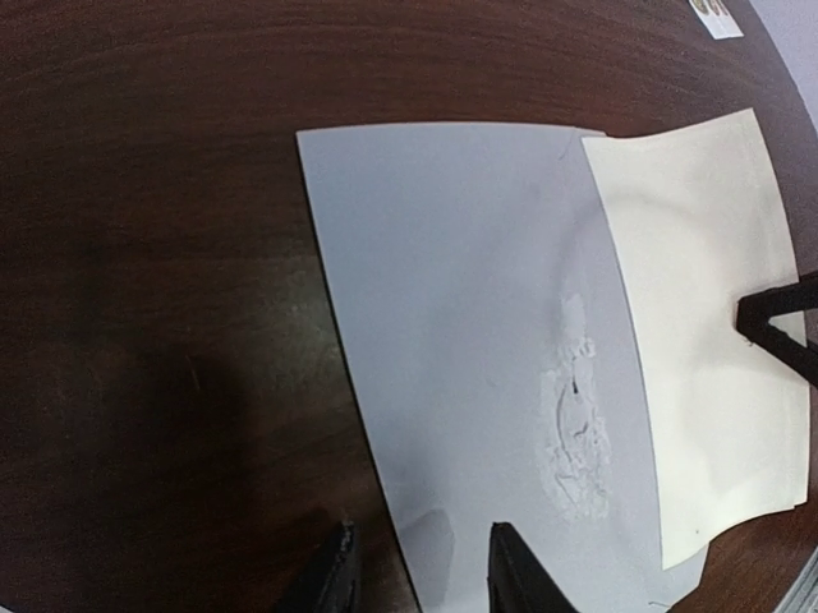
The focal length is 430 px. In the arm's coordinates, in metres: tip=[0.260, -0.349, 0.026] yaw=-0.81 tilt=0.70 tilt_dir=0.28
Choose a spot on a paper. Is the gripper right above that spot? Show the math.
Paper: at (692, 201)
Where the gripper would land: (398, 521)
Offset right in the image: about 0.122 m
Offset up in the image: about 0.114 m
Image right, in the arm's axes = (cos(yaw), sin(yaw)) = (cos(-0.81), sin(-0.81)) = (0.689, -0.724)
Image up, in the arm's axes = (-sin(yaw), cos(yaw)) = (0.724, 0.689)
Move = offset right * image right + offset up * image up = 0.122 * (0.689, -0.724) + 0.114 * (0.724, 0.689) = (0.167, -0.010) m
New position = tip + move = (0.260, -0.349) + (0.167, -0.010) = (0.427, -0.359) m
Distance to move = sqrt(0.167^2 + (-0.010)^2) = 0.167 m
Lined up (within 0.02 m)? 0.167 >= 0.02, so no
